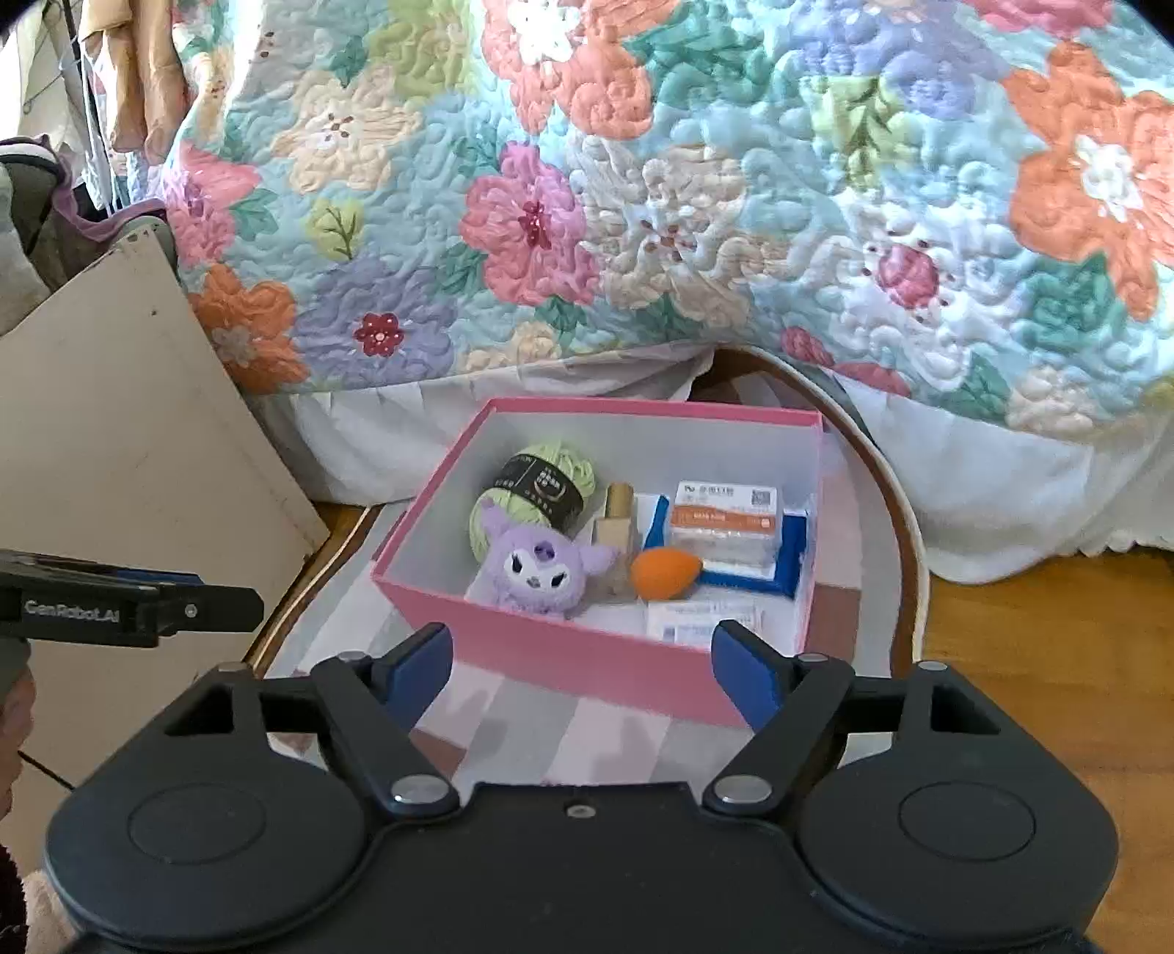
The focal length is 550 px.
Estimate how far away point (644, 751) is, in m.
0.341
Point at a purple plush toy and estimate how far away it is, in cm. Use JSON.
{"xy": [539, 569], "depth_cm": 39.0}
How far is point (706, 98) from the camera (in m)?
0.234
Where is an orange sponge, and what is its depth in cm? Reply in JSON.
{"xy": [664, 573], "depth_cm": 38.6}
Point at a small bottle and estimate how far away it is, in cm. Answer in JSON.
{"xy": [616, 525], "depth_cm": 43.4}
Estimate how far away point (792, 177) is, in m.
0.249
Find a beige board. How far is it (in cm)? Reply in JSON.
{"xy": [110, 439], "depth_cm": 31.4}
